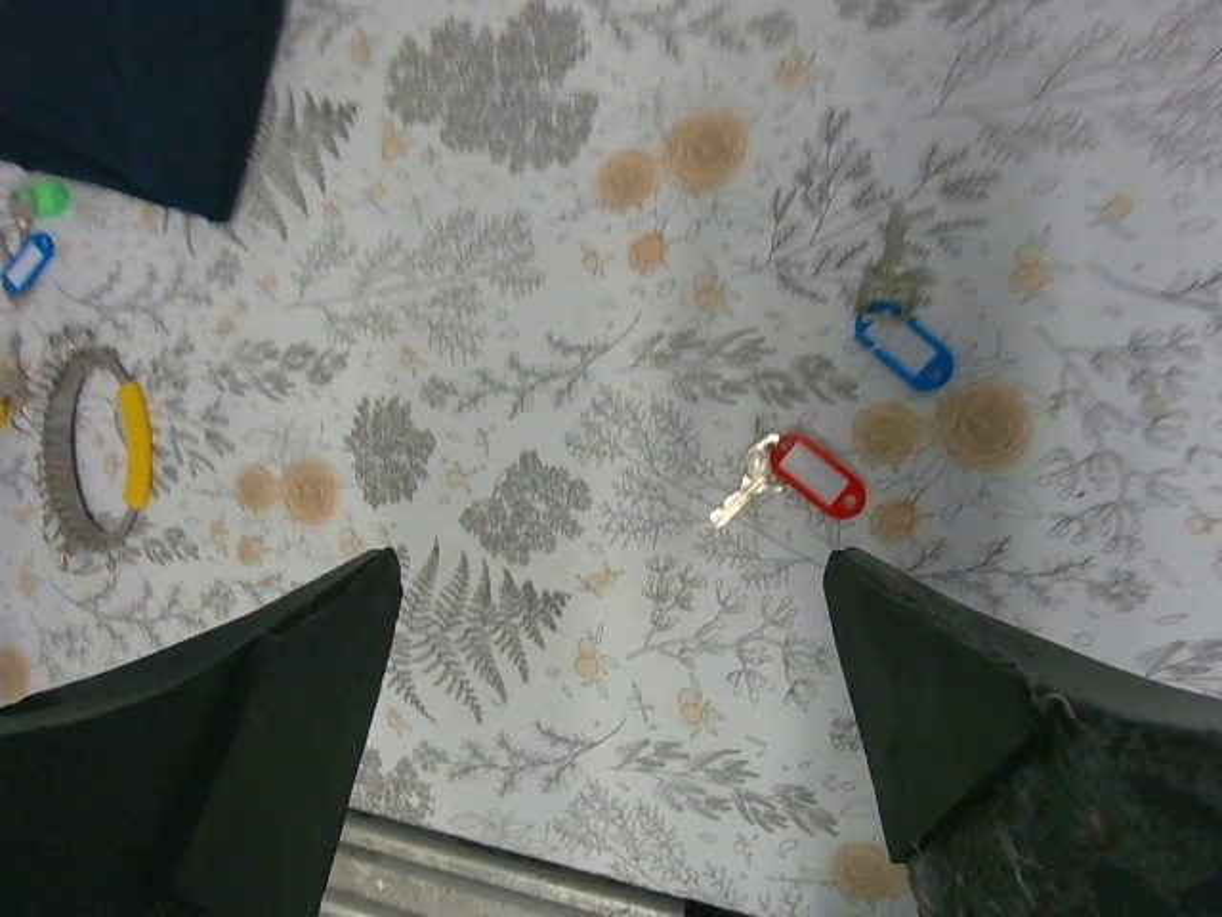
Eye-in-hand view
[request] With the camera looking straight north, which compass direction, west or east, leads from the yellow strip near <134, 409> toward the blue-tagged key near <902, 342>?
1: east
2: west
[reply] 1
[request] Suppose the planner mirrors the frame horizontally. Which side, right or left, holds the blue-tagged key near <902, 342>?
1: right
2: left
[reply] 2
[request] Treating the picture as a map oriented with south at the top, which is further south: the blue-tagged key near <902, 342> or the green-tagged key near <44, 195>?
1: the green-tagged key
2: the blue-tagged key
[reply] 1
